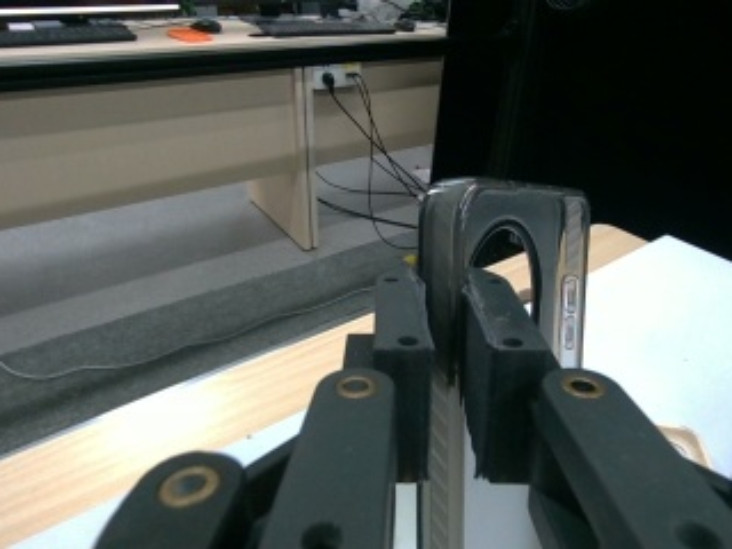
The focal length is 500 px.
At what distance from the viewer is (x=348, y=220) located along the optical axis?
2.101 m

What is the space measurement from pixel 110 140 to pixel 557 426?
1.555 metres

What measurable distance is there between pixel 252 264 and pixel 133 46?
2.556 ft

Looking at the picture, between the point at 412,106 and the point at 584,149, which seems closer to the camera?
the point at 584,149

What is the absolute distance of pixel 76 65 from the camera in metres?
0.861

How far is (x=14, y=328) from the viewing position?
1534 millimetres

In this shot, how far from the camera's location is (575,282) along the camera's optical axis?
131 millimetres

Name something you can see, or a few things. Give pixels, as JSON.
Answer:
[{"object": "dark case", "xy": [508, 241]}]

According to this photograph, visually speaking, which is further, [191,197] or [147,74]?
[191,197]

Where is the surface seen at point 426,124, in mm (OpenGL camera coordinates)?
(232, 567, -1868)

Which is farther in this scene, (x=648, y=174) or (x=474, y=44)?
(x=474, y=44)

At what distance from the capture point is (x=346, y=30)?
4.969ft

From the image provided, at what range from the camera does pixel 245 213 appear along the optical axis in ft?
7.064

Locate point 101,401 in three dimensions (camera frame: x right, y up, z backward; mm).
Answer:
(-662, -320, -1287)

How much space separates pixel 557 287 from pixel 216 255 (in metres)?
1.841

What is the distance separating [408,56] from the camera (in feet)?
4.124

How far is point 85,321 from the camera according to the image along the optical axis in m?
1.555

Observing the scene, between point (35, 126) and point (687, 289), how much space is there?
146.3 centimetres
